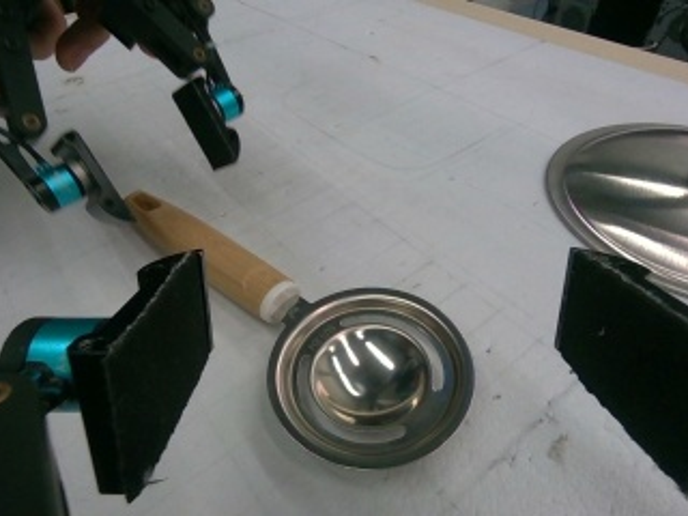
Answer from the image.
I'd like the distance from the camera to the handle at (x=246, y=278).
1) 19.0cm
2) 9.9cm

1

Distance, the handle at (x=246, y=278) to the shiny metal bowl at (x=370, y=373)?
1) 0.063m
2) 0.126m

1

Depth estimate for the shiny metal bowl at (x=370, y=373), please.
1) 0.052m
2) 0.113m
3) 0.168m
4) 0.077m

3

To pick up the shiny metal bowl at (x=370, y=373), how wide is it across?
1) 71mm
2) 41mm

1

